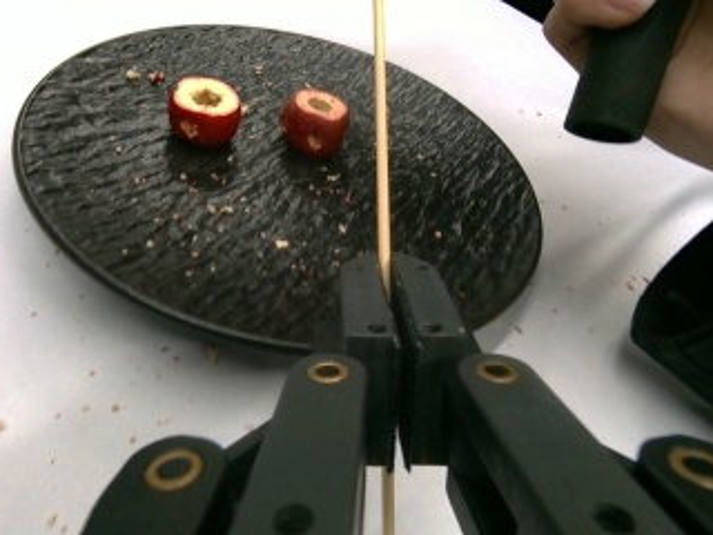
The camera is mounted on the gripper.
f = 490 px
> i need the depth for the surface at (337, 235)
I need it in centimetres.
18.6 cm from the camera.
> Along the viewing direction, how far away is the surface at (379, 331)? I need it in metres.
Roughly 0.081 m from the viewpoint.
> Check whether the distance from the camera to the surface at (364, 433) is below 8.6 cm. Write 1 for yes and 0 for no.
1
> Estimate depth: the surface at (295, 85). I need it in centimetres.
Somewhere near 25.1 cm.
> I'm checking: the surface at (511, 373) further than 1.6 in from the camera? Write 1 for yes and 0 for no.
1
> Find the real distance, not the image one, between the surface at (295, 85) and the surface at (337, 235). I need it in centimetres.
Roughly 10.8 cm.
